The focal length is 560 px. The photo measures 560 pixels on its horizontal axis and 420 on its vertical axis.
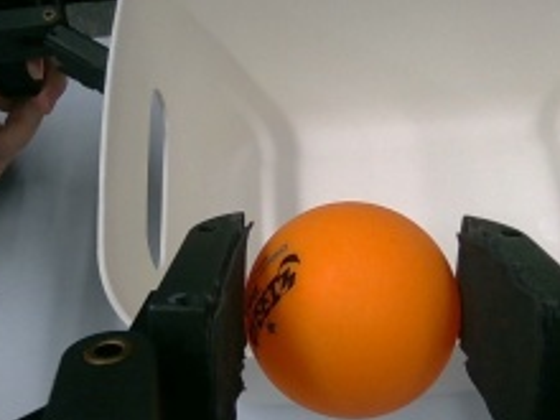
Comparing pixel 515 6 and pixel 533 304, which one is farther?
pixel 515 6

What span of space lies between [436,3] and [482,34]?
0.116ft

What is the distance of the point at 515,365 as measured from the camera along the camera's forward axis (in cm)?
7.6

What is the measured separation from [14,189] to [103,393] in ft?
1.09

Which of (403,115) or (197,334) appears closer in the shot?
(197,334)

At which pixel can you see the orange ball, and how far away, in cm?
(352, 309), 7.9 cm

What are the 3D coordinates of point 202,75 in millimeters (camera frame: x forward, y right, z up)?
(285, -39, 69)

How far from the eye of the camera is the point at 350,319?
79 mm

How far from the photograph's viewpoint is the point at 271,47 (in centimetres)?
28.9

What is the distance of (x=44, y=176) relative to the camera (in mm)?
360

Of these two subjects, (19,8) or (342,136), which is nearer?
(19,8)

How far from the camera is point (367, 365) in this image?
0.08 metres

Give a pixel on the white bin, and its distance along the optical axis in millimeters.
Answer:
(469,52), 302 millimeters

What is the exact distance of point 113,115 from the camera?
0.19 meters

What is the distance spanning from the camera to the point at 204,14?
10.32 inches

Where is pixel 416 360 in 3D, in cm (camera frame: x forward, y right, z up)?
(8.4, 2.1, -2.3)

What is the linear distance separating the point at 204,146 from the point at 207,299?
0.23m

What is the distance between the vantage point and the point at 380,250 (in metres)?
0.08

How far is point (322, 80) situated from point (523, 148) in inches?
5.22
